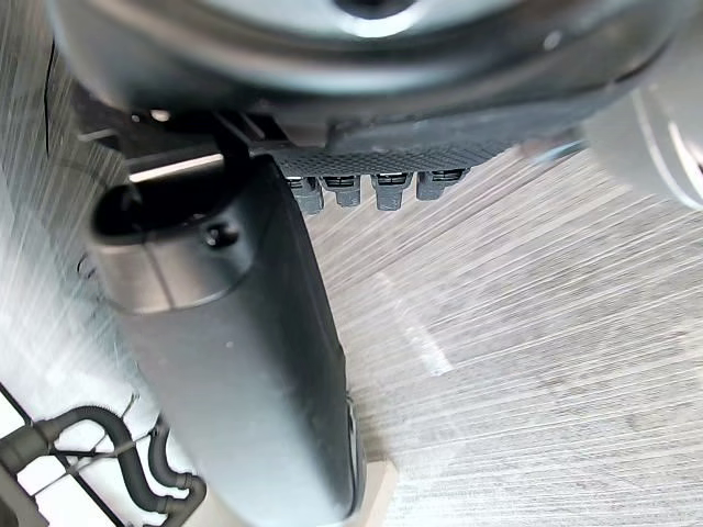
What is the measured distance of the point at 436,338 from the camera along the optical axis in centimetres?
73.6

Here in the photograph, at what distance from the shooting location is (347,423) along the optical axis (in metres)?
0.098

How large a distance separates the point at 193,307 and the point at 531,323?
690 mm

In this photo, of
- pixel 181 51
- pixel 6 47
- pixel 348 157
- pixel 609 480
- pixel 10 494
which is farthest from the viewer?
pixel 6 47

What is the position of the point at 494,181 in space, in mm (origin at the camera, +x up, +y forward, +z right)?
(148, 561, 234)

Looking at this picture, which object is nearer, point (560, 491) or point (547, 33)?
point (547, 33)

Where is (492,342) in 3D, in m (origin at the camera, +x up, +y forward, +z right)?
(-0.149, 0.681, 0.279)

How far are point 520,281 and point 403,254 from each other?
223 millimetres

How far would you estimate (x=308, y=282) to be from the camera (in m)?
0.066

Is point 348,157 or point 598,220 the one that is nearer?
point 348,157

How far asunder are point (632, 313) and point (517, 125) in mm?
661

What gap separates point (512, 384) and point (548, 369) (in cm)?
8.3

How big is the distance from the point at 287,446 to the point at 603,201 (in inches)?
23.81

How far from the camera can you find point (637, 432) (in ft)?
2.052

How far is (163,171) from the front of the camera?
0.049m

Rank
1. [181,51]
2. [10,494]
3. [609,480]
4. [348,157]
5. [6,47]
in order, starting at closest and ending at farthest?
[181,51], [348,157], [10,494], [609,480], [6,47]

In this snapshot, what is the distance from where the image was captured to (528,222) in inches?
22.19

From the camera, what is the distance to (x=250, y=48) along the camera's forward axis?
44 millimetres

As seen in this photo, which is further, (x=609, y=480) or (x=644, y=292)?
(x=609, y=480)

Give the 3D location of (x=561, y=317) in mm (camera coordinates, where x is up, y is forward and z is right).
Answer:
(-88, 603, 373)

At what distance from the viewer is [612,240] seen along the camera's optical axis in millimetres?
522

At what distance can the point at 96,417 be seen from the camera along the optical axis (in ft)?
2.427

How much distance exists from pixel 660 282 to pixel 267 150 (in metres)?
0.666
